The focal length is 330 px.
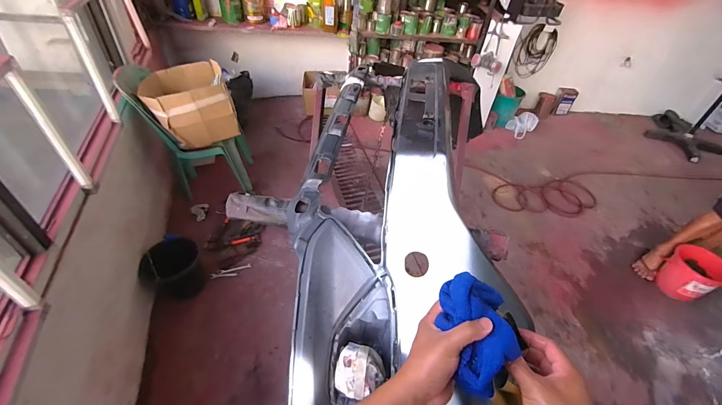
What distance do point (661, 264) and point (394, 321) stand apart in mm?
2095

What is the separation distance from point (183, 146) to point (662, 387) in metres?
2.652

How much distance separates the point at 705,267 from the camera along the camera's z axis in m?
1.707

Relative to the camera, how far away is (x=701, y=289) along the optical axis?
1720mm

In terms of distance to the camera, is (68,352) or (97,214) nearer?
(68,352)

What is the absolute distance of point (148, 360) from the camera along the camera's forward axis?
4.865ft

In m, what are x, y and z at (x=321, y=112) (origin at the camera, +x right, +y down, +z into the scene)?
(-0.148, -0.339, 1.219)

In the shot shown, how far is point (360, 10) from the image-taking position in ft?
8.221

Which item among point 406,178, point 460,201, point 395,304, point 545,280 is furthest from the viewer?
point 460,201

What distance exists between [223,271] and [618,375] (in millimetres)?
1984

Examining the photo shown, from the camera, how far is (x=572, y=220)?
208.7cm

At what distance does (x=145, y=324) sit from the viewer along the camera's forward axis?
4.967 ft

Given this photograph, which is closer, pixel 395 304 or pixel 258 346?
pixel 395 304

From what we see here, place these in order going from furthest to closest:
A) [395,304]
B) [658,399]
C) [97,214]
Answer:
1. [658,399]
2. [97,214]
3. [395,304]

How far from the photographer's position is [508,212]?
2204mm

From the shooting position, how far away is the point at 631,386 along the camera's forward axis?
4.611 feet

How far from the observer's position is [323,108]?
3.996ft

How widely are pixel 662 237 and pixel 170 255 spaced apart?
2.914 m

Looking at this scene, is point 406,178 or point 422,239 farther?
point 406,178

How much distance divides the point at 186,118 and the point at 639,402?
2449mm

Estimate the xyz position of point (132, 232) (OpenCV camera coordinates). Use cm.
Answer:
(-107.0, 14.3, 152.5)

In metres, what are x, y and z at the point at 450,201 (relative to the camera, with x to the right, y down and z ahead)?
(0.171, -0.003, 0.622)

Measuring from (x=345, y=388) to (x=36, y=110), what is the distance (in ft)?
3.978
